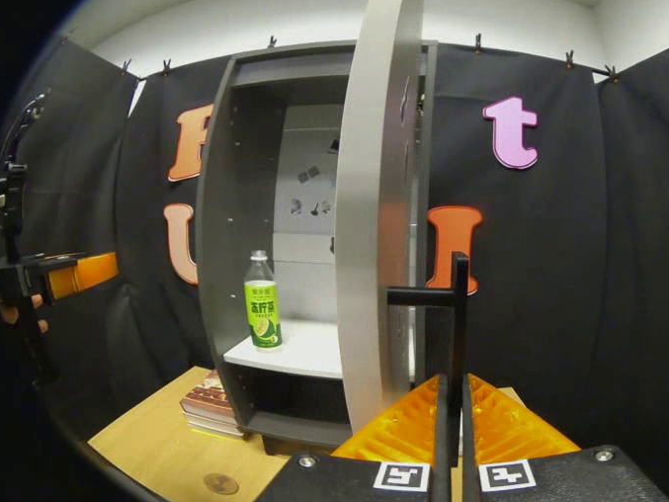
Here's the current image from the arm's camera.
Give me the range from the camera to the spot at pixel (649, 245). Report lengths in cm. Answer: 61.0
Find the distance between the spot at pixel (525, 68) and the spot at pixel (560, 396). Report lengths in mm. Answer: 1513
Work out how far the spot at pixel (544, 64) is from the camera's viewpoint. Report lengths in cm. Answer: 86.3
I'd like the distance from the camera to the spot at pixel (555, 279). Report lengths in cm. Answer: 86.7
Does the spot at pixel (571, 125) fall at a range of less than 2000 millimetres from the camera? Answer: Yes.
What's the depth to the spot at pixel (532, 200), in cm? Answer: 88.3
